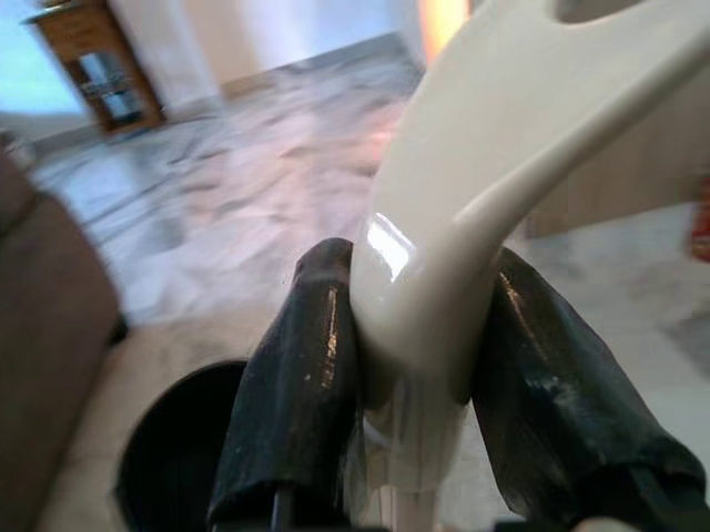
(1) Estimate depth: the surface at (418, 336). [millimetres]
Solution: 63
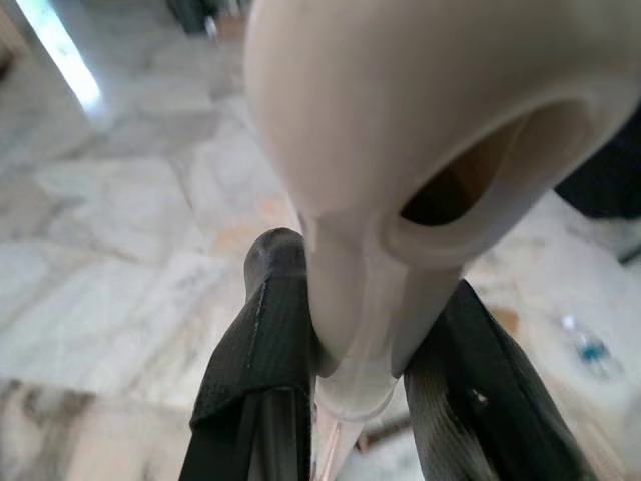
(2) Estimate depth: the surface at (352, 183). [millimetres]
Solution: 54
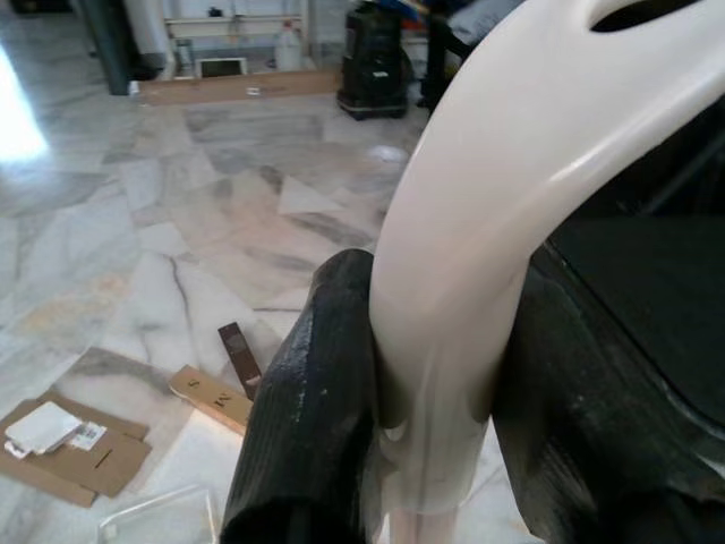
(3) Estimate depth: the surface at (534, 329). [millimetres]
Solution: 67
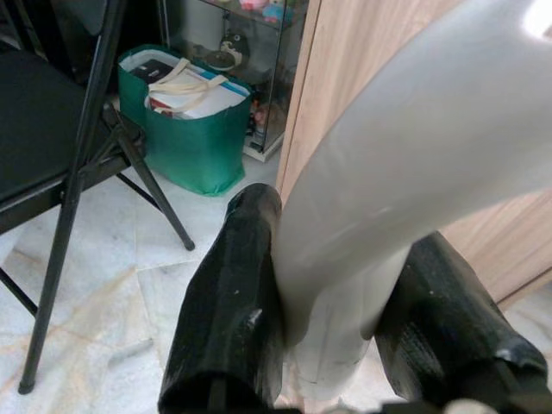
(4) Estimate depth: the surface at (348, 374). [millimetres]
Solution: 87
